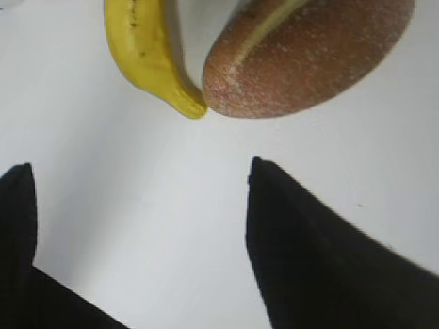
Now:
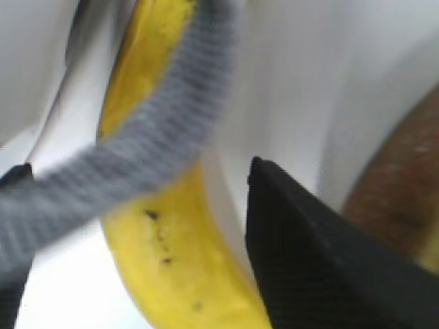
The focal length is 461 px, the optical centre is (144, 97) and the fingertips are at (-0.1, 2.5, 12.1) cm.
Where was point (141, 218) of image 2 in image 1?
out of view
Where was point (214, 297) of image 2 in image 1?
[152, 53]
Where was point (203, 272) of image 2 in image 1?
[150, 38]
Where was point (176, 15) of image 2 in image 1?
out of view
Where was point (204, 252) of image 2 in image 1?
[154, 28]
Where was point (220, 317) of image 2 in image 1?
[153, 64]
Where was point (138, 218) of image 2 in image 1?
out of view
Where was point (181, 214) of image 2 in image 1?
[148, 4]
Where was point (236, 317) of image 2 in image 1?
[161, 68]
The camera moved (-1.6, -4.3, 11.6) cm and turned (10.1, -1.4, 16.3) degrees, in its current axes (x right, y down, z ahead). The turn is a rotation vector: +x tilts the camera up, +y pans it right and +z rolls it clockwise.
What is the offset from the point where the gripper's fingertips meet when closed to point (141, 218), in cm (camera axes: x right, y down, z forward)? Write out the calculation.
In image 1: out of view, so can't triangulate
Depth by eye ≈ 14.9 cm
Right of the camera = (x − centre x) × depth / focal length = (141 − 144) × 14.9 / 461 = -0.1 cm
Down from the camera = (y − centre y) × depth / focal length = (218 − 97) × 14.9 / 461 = 3.9 cm
Offset = (right, down, depth) − fingertips = (-0.1, 3.9, 14.9) − (-0.1, 2.5, 12.1) = (0.0, 1.4, 2.8) cm
Between the fingers? no
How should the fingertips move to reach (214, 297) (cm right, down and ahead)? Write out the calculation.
In image 1: (152, 53)
Lens distortion: small
With the camera's turn undone = (152, 53) rotated by (-10.1, 1.4, -16.3) degrees = (162, 131)
Parallax in y = 131 − 297 = -166 px
Pixels from centre = 131 − 97 = 34 px
Depth = (focal length × move down − pixels from centre × move ahead) / parallax = (461 × (-4.3) − 34 × 11.6) / (-166) = (-1982.3 − 394.4) / (-166) = -2376.7 / (-166) = 14.3 cm
Right of the camera = (x − centre x) × depth / focal length = (214 − 144) × 14.3 / 461 = 2.2 cm
Down from the camera = (y − centre y) × depth / focal length = (297 − 97) × 14.3 / 461 = 6.2 cm
Offset = (right, down, depth) − fingertips = (2.2, 6.2, 14.3) − (-0.1, 2.5, 12.1) = (2.3, 3.7, 2.2) cm
Between the fingers? no
